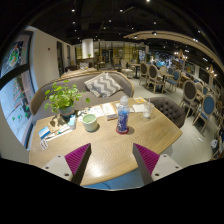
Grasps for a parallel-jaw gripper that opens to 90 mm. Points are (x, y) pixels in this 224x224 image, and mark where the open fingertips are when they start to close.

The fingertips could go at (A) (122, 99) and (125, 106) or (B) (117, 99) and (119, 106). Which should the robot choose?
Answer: A

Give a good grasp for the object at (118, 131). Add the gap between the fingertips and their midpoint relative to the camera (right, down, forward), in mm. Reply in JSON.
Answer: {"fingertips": [[117, 102], [130, 103]], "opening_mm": 65, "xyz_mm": [59, -46, 446]}

